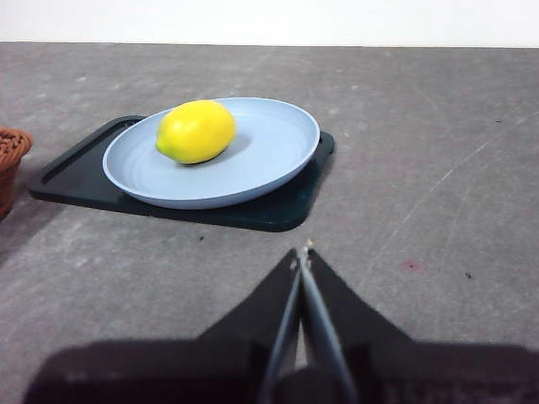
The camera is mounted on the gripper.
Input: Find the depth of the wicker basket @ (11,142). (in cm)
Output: It's roughly 35.3 cm from the lens.
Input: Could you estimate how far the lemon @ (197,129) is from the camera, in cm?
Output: Estimated at 37.8 cm.
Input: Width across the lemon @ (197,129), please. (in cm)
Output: Somewhere near 7.0 cm.
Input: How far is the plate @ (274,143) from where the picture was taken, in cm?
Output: About 42.8 cm.
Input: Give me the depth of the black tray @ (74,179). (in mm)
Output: It's 403 mm away.
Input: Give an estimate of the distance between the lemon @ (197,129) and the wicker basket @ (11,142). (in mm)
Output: roughly 151 mm
